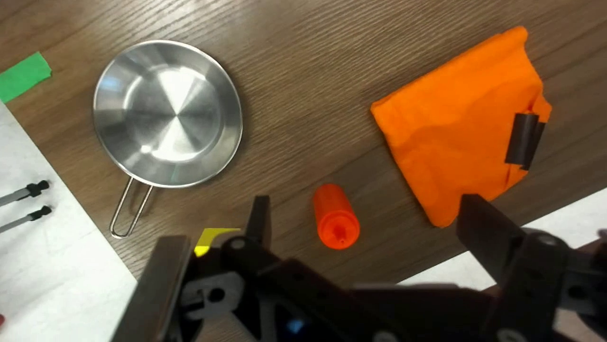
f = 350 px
**I need the actual distance from the point at (65, 78) to the silver pan at pixel (168, 114), not the on-screen one. I need it in m.**
0.100

**farther from camera: the point at (165, 259) or the point at (444, 28)?**
point at (444, 28)

**So is the silver pan at pixel (168, 114) further from the camera than 0.6 meters, would you say?**
No

**What's the range from the camera to the point at (481, 58)? I need it in m.**
0.334

**What is the depth value of the point at (455, 57)? I need it in m.**
0.338

**Work out how far the point at (65, 78) is from the camera's viewpoint. I need it in m.**
0.333

**What is the true 3D distance from the point at (444, 28) to the point at (518, 189)? I need it in m.**
0.193

